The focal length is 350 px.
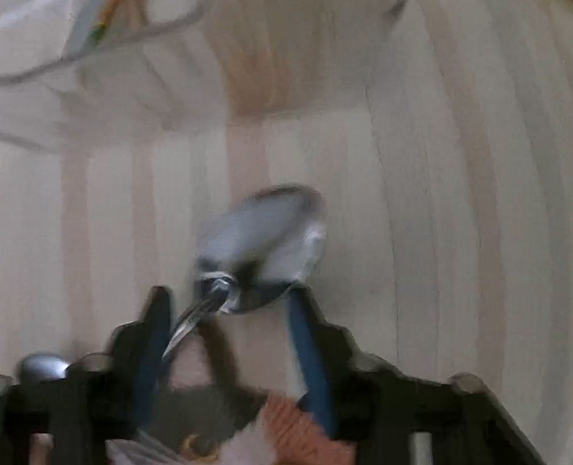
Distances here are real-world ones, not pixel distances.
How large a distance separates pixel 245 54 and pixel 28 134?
122mm

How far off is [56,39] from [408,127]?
0.19m

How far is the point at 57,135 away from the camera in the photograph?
0.463 ft

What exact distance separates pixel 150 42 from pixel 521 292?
20.7 centimetres

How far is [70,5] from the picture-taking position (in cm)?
14.5

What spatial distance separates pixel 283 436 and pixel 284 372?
3.1 centimetres

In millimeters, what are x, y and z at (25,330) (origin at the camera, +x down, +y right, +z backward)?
(54, -130, -138)

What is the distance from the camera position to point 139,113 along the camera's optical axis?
0.458 ft

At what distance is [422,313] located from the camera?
0.13 m

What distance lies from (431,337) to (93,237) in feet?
0.49

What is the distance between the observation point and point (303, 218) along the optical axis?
13.2 centimetres

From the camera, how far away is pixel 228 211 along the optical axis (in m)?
0.14

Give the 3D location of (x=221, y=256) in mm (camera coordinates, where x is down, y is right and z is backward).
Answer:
(9, -24, -127)

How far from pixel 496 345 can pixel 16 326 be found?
0.763 ft

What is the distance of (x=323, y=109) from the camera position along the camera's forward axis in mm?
136

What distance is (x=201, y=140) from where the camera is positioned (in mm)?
138

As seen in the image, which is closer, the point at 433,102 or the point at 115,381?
the point at 115,381

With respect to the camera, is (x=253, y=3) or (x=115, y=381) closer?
(x=115, y=381)

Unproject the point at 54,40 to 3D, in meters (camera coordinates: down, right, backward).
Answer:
(-0.109, -0.128, -0.144)

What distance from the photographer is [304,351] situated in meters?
0.10
